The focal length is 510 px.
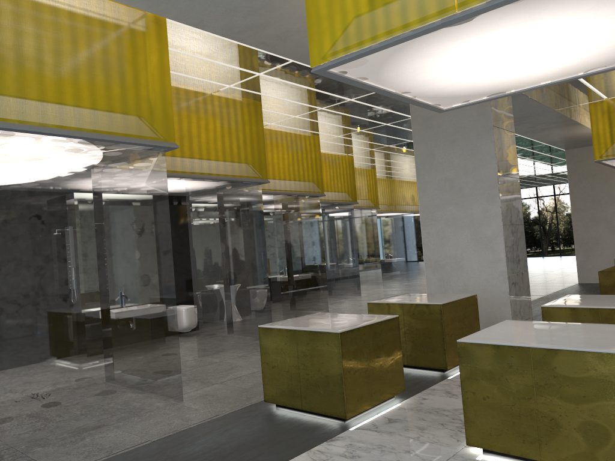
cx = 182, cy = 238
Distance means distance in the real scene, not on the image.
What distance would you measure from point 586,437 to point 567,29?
383cm

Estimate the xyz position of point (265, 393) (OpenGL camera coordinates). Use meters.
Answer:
(1.14, -2.15, -7.09)

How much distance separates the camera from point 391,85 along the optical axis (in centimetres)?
644

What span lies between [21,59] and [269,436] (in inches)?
215

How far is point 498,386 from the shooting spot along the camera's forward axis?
4.92 meters

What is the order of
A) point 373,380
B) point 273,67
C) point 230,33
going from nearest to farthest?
point 373,380 < point 230,33 < point 273,67

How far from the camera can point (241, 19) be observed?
6994 millimetres

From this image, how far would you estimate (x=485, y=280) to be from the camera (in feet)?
34.4

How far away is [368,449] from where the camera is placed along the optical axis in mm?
5472

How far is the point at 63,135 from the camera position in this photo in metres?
6.61

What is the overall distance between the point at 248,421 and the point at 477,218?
7081 mm

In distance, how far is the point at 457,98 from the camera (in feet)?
23.7

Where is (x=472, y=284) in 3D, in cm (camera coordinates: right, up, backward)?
(603, -96, -1066)

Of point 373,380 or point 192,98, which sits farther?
point 192,98

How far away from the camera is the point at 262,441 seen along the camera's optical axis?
19.4 ft

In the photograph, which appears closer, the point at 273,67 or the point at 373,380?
the point at 373,380

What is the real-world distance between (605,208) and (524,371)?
20.1m

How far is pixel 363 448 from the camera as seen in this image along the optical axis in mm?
5495

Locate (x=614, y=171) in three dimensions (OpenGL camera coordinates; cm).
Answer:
(1645, 253, -1952)

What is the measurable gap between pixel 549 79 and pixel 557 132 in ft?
41.8

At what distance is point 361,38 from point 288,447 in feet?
14.5

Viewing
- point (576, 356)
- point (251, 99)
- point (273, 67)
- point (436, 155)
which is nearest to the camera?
point (576, 356)

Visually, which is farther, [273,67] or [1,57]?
[273,67]
